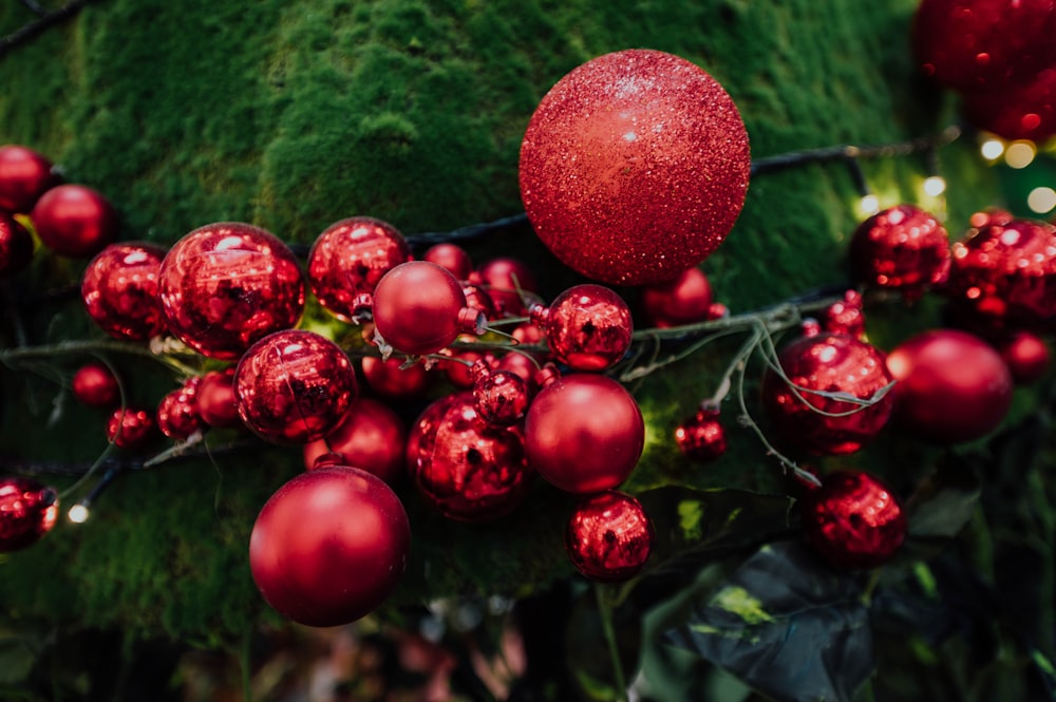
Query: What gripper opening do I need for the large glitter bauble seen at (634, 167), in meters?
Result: 0.08 meters
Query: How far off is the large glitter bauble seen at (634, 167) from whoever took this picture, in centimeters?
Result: That's 24 centimeters.
